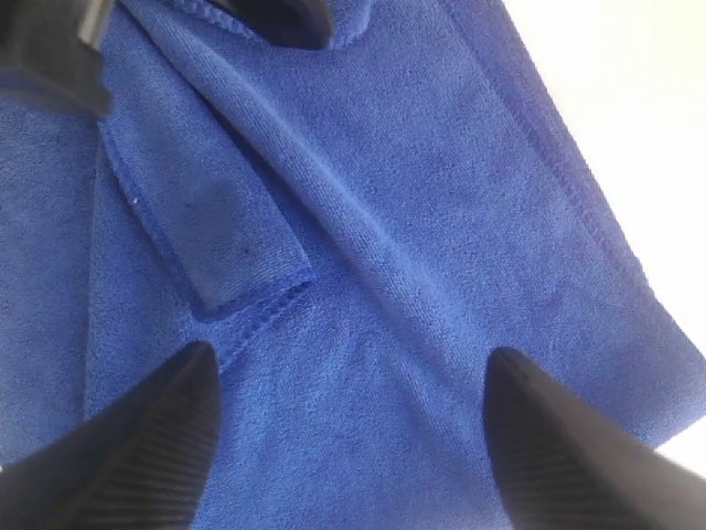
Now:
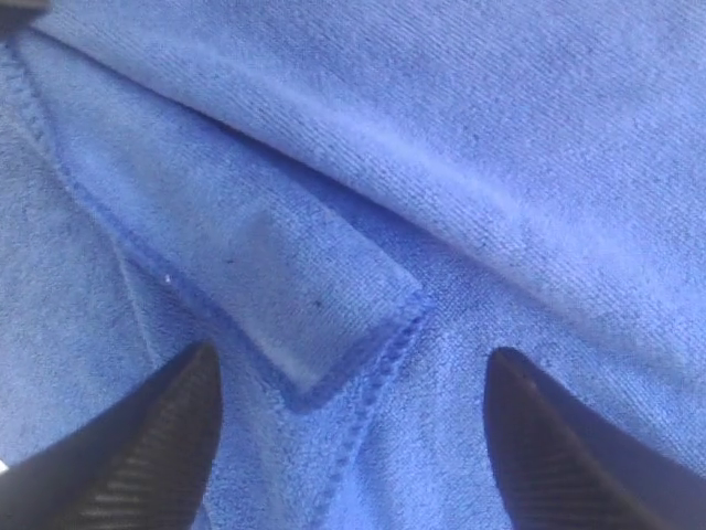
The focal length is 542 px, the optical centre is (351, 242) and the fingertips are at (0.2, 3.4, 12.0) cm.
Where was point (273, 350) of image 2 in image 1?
[198, 274]
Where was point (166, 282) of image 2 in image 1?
[133, 202]
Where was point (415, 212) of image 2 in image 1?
[327, 217]
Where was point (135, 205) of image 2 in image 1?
[130, 141]
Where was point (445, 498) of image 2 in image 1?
[271, 422]
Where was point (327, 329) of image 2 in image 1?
[246, 269]
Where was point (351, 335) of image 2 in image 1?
[261, 277]
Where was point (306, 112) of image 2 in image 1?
[282, 130]
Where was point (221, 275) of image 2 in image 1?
[177, 213]
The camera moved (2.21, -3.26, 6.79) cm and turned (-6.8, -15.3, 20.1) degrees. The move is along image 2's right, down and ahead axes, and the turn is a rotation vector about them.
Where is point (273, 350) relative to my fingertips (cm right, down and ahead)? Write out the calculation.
In image 1: (198, 274)
Lens distortion: small
Without the rotation = (198, 274) rotated by (6.8, 15.3, -20.1) degrees = (353, 235)
Shift in y = 235 - 350 = -115 px
Pixels from centre = 235 - 242 = -7 px
Depth = (focal length * move down - pixels from centre * move ahead) / shift = (542 * (-3.26) - (-7) * 6.79) / (-115) = (-1766.92 - (-47.53)) / (-115) = -1719.39 / (-115) = 15.0 cm
Right of the camera = (x - centre x) * depth / focal length = (273 - 351) * 15.0 / 542 = -2.2 cm
Down from the camera = (y - centre y) * depth / focal length = (350 - 242) * 15.0 / 542 = 3.0 cm
Offset = (right, down, depth) - fingertips = (-2.2, 3.0, 15.0) - (0.2, 3.4, 12.0) = (-2.4, -0.4, 3.0) cm
If I closed now, would that point be between the fingertips? no
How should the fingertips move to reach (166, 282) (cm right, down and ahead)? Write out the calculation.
In image 1: (133, 202)
Lens distortion: small
Without the rotation = (133, 202) rotated by (6.8, 15.3, -20.1) degrees = (273, 191)
Shift in x = 273 - 166 = 107 px
Pixels from centre = 273 - 351 = -78 px
Depth = (focal length * move right - pixels from centre * move ahead) / shift = (542 * 2.21 - (-78) * 6.79) / 107 = (1197.82 - (-529.62)) / 107 = 1727.44 / 107 = 16.1 cm
Right of the camera = (x - centre x) * depth / focal length = (166 - 351) * 16.1 / 542 = -5.5 cm
Down from the camera = (y - centre y) * depth / focal length = (282 - 242) * 16.1 / 542 = 1.2 cm
Offset = (right, down, depth) - fingertips = (-5.5, 1.2, 16.1) - (0.2, 3.4, 12.0) = (-5.7, -2.2, 4.1) cm
If I closed now, would that point be between the fingertips? no
